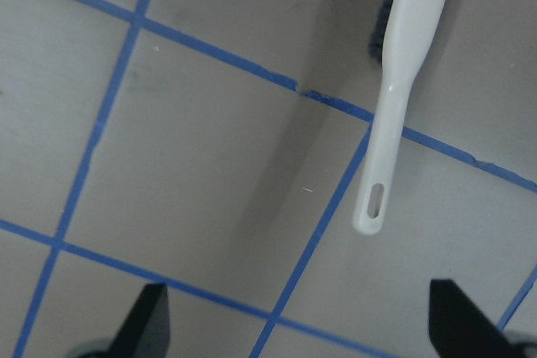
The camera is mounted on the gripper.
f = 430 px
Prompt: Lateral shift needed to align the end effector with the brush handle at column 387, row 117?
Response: right by 0.088 meters

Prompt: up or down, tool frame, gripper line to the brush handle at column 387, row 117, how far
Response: up by 0.056 meters

